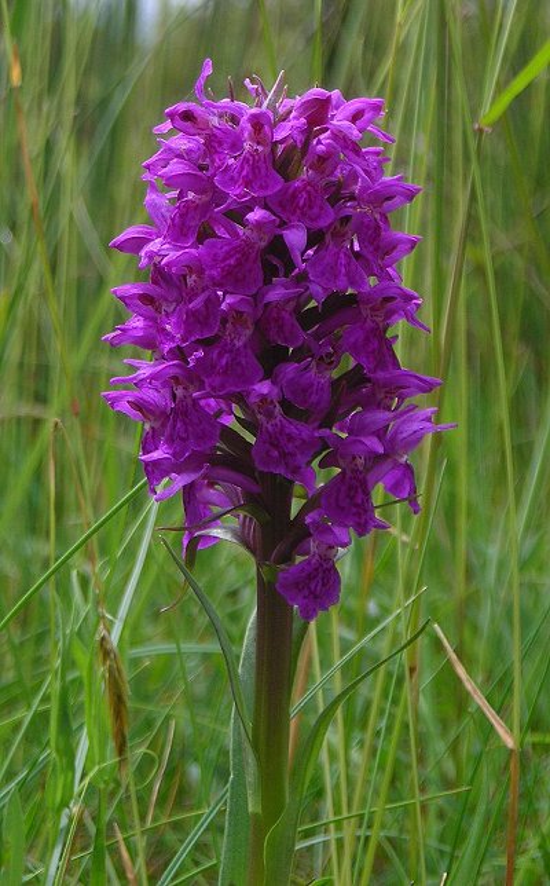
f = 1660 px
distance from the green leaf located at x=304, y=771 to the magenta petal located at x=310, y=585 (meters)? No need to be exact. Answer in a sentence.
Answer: The actual distance between the green leaf located at x=304, y=771 and the magenta petal located at x=310, y=585 is close to 0.03 m.
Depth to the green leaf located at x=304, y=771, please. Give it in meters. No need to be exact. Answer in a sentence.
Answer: The depth of the green leaf located at x=304, y=771 is 0.27 m.
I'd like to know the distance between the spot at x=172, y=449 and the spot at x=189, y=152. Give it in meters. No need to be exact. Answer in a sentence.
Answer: Going straight from the spot at x=172, y=449 to the spot at x=189, y=152 covers 0.05 m.
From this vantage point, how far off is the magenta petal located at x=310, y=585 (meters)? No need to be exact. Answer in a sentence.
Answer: The camera sees the magenta petal located at x=310, y=585 at a depth of 0.26 m.
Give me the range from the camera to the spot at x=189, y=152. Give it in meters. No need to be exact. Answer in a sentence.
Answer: From the look of it, the spot at x=189, y=152 is 0.27 m from the camera.
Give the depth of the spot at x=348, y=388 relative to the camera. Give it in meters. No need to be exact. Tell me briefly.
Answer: The camera depth at the spot at x=348, y=388 is 0.28 m.
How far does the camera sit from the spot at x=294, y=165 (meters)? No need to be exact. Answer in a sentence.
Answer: In this image, the depth of the spot at x=294, y=165 is roughly 0.27 m.
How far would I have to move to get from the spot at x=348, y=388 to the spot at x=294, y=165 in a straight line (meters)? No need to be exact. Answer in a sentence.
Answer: The spot at x=348, y=388 and the spot at x=294, y=165 are 0.04 m apart.
